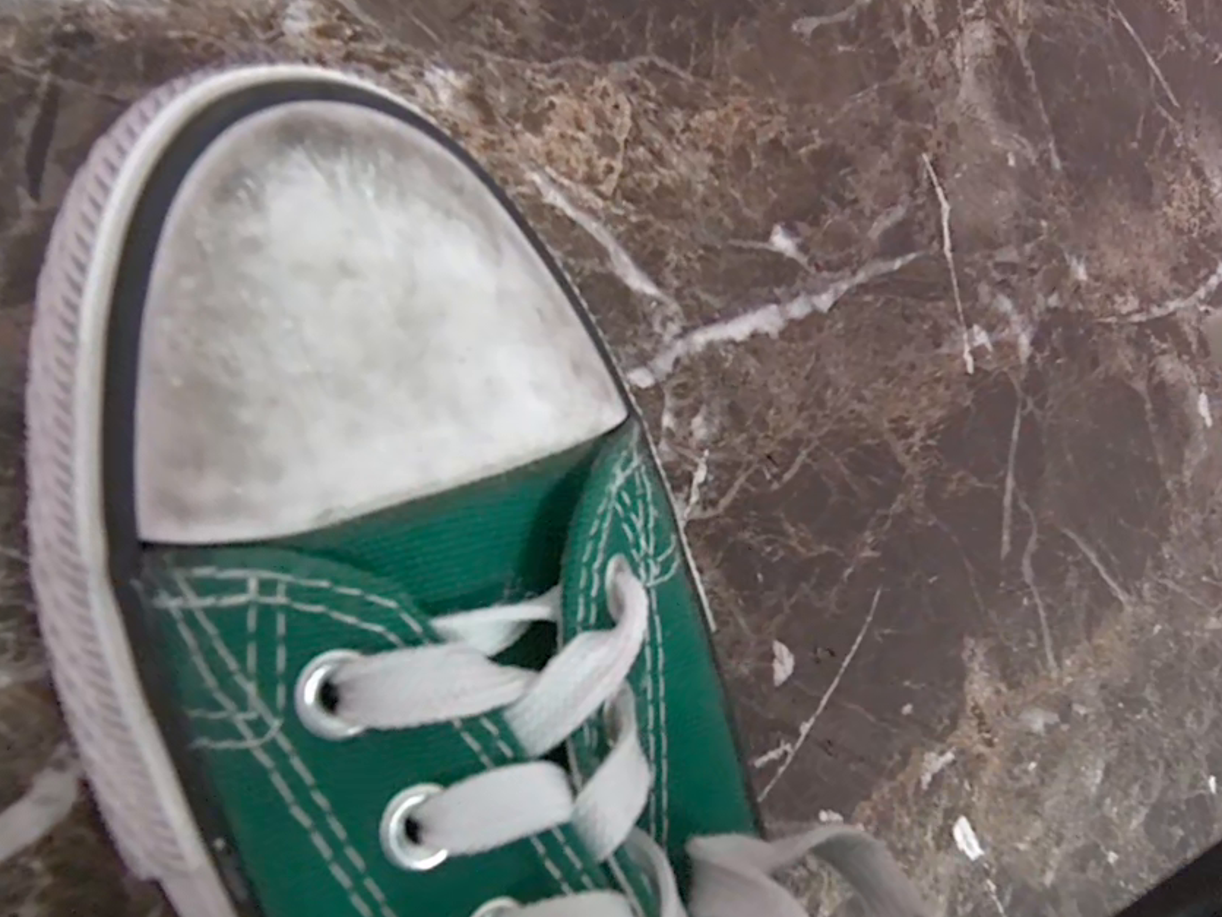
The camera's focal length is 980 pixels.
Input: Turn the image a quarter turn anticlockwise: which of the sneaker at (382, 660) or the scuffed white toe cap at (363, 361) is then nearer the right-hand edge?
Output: The sneaker
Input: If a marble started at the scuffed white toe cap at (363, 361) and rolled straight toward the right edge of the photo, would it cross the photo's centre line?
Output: Yes
